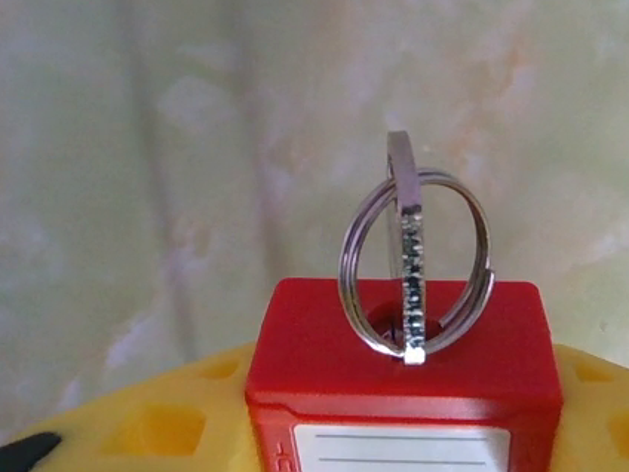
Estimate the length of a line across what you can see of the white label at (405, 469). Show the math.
True span: about 2.7 cm
Edge pixels: (297, 469), (509, 469)
Apparent span = 509 - 297 = 212 px
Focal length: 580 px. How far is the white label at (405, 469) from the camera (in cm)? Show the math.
Distance from the camera = focal length * true span / apparent span = 580 * 2.7 / 212 = 7.4 cm
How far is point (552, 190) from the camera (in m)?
0.125
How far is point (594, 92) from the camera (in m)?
0.124
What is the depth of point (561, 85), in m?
0.125
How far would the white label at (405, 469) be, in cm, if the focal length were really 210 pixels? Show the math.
Distance from the camera = focal length * true span / apparent span = 210 * 2.7 / 212 = 2.7 cm
